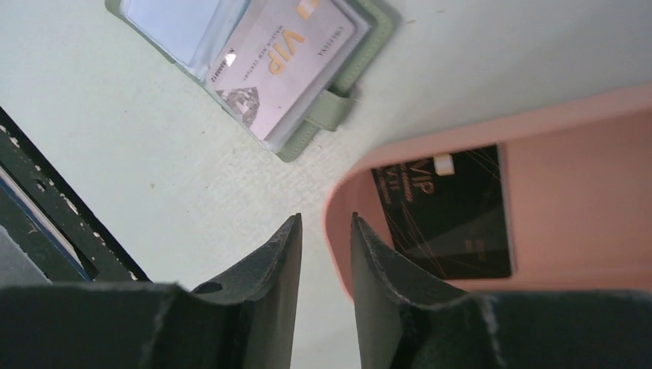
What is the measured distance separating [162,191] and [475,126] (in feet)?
0.773

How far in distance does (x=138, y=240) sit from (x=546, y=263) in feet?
1.048

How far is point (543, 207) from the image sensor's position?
178 mm

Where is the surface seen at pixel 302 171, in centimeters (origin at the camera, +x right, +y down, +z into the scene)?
(-1.7, -0.9, 22.0)

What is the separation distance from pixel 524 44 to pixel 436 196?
0.088 meters

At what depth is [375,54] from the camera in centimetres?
17.9

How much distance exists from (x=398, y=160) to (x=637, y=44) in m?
0.113

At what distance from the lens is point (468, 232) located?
7.72 inches

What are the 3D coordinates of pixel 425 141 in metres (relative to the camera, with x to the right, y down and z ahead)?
(0.053, -0.023, 0.181)

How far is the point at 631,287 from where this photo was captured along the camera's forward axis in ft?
0.566

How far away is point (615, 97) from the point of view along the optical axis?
150 millimetres

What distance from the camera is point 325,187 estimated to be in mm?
218

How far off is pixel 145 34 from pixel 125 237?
187 mm

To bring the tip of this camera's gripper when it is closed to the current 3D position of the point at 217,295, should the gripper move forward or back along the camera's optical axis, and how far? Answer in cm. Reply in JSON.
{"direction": "back", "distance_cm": 8.4}

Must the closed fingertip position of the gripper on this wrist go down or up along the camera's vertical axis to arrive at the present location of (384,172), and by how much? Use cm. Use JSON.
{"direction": "up", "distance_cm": 2.4}

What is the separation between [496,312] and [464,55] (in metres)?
0.163

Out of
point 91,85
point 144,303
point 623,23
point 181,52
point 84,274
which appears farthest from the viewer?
point 84,274

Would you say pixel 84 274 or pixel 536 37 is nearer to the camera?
pixel 536 37

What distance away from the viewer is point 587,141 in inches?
6.38

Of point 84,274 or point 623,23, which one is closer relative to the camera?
point 623,23

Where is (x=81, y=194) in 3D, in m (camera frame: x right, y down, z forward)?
(-0.228, 0.009, 0.303)

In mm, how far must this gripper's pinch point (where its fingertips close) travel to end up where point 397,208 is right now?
71

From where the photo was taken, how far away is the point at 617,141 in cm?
15.8

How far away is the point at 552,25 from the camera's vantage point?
5.90 inches

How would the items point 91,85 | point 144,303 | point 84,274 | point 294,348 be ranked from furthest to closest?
point 84,274, point 294,348, point 91,85, point 144,303

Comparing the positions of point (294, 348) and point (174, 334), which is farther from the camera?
point (294, 348)

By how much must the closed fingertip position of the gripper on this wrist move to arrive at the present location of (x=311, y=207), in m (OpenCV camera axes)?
(-0.011, -0.001, 0.078)
